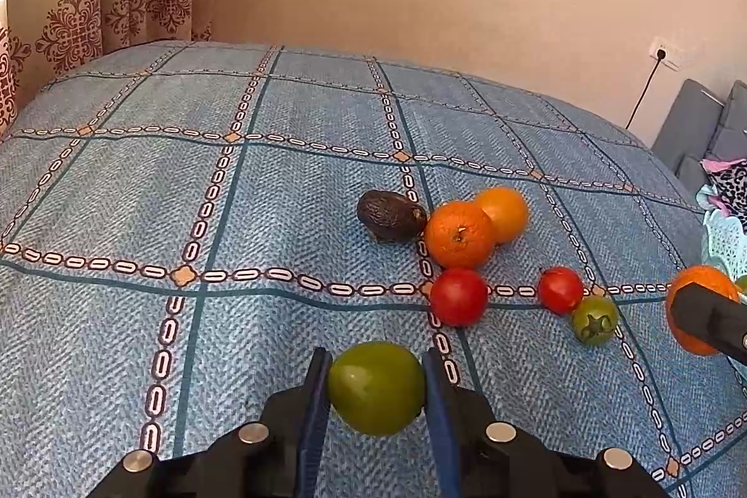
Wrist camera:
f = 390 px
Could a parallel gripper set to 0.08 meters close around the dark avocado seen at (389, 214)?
Yes.
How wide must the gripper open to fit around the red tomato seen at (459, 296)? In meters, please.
The red tomato seen at (459, 296) is roughly 0.029 meters across.
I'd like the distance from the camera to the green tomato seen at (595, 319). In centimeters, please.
From where the picture was taken, the green tomato seen at (595, 319) is about 18.3 centimeters away.
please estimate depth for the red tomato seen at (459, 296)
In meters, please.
The estimated depth of the red tomato seen at (459, 296) from the camera is 0.177 meters.
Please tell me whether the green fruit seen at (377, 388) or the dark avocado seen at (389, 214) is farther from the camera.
Of the green fruit seen at (377, 388) and the dark avocado seen at (389, 214), the one with the larger depth is the dark avocado.
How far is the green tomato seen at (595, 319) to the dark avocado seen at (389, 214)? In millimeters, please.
The distance separating the green tomato seen at (595, 319) and the dark avocado seen at (389, 214) is roughly 124 millimeters.
